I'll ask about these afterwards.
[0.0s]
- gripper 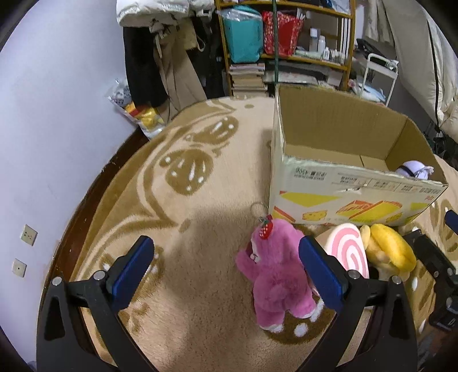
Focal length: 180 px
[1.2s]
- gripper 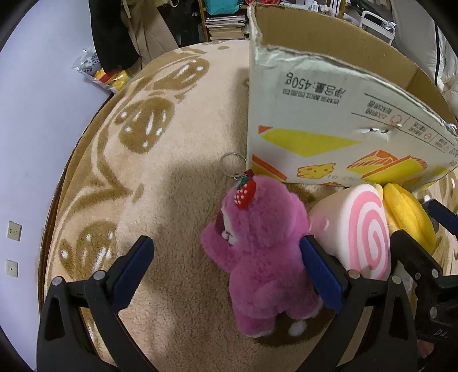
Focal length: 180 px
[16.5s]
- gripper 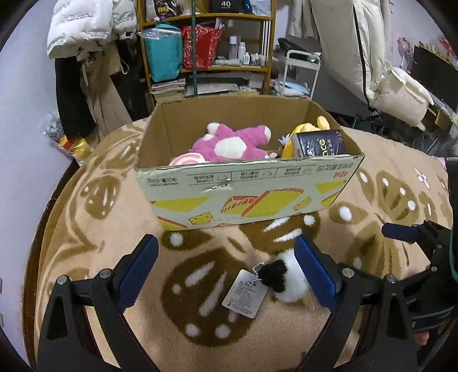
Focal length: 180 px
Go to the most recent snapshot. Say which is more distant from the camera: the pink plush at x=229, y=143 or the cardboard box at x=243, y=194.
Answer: pink plush
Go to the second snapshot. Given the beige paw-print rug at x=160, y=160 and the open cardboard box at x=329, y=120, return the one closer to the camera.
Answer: open cardboard box
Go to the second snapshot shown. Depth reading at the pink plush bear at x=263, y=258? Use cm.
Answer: 8.5
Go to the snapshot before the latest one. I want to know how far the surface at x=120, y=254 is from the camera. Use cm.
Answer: 12.9
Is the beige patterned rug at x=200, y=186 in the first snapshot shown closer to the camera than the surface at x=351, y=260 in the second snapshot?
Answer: No
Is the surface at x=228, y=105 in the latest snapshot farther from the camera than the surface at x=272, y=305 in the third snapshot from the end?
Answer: Yes
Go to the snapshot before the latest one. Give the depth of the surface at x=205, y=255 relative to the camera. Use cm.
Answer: 12.3
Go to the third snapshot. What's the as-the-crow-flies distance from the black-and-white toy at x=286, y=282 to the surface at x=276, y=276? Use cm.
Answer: 1.5
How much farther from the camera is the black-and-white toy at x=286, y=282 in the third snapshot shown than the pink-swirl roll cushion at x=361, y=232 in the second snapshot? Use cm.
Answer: 11.1
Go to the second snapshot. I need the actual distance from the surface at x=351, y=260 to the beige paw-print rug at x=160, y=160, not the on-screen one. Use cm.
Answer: 17.2
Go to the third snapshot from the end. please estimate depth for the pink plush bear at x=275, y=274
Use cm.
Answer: 13.4
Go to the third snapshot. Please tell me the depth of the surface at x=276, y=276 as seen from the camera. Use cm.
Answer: 18.6
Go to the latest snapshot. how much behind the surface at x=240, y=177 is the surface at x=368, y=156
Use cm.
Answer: 19.1
